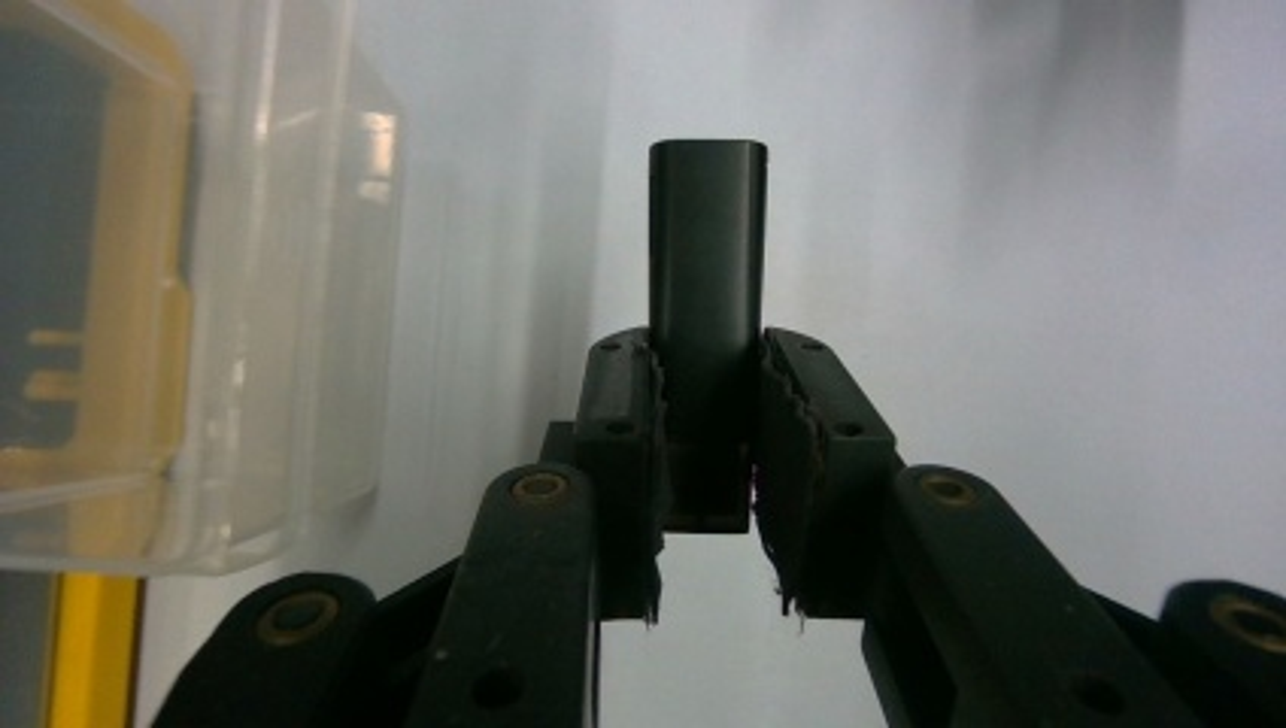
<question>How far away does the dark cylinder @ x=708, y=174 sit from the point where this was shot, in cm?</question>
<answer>8.7 centimetres</answer>
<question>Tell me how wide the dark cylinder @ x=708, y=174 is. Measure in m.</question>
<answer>0.015 metres</answer>
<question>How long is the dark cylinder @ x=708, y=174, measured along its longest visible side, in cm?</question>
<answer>5.3 centimetres</answer>
